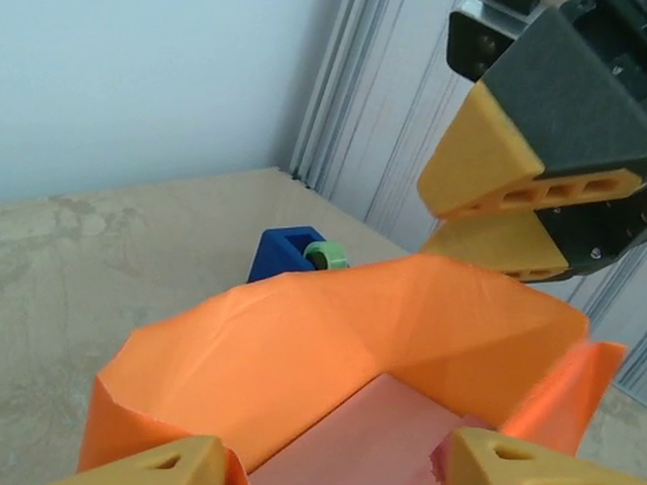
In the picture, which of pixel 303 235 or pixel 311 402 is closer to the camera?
pixel 311 402

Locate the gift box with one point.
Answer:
[367,460]

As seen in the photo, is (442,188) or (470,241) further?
(470,241)

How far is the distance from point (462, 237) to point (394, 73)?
56.4 centimetres

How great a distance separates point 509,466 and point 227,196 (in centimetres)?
61.6

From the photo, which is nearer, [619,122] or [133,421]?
[133,421]

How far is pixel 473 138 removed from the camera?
158 mm

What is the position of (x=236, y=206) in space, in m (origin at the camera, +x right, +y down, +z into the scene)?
(-0.107, -0.043, 0.646)

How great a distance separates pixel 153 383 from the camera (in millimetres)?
119

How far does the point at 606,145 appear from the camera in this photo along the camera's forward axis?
0.14m

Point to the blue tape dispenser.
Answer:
(290,251)

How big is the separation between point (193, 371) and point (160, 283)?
35.7cm

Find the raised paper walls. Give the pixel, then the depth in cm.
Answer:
(347, 334), 18.2 cm

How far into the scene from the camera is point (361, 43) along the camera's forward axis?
771 mm

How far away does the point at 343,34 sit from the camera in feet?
2.53

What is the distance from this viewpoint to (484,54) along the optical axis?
9.51 inches

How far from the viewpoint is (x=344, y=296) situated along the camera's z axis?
173mm

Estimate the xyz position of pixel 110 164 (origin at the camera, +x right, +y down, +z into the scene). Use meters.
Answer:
(-0.256, -0.094, 0.631)

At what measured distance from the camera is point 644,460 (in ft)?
1.54

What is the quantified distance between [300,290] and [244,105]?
2.157ft
